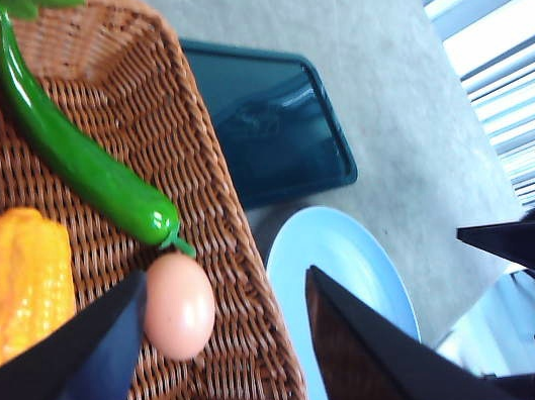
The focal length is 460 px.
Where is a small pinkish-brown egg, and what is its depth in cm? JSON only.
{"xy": [179, 307], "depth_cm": 25.4}
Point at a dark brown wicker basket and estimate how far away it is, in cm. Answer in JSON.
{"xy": [230, 229], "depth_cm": 29.4}
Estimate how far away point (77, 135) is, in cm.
27.2
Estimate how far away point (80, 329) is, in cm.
9.1
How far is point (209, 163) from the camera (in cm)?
30.1
